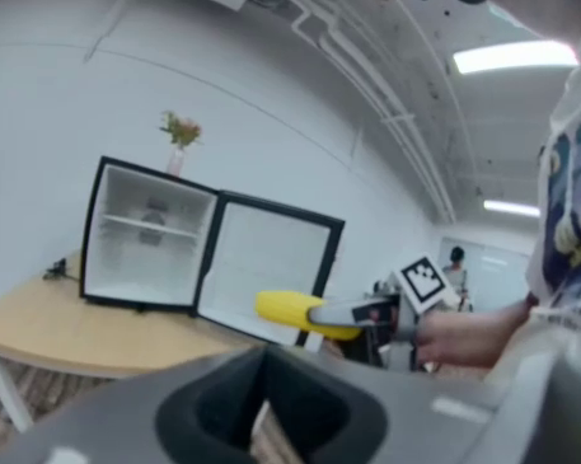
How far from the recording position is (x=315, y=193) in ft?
6.308

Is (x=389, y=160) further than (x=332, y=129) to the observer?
Yes

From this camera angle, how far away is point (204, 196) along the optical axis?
62.6cm

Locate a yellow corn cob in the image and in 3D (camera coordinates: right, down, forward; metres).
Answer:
(295, 312), at (0.009, 0.107, 0.243)

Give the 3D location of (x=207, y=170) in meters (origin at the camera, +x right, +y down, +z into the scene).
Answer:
(-0.580, -0.450, 1.275)

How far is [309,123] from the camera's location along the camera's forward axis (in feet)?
5.971

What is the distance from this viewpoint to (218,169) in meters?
1.318

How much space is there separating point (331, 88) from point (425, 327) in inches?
100.06

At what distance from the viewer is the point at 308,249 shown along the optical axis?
57.9 cm

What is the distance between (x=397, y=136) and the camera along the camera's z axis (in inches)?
86.59

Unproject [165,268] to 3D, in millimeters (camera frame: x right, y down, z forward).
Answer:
(-537, 154, 712)

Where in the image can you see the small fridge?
(146,237)

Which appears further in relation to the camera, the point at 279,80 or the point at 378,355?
the point at 279,80

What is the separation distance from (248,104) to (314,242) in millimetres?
1420

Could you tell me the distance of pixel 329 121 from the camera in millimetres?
1991

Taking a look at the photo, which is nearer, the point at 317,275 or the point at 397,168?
the point at 317,275

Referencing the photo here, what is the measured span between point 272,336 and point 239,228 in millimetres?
354

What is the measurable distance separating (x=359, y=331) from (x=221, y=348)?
1.487ft

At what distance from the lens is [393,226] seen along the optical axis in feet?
10.055
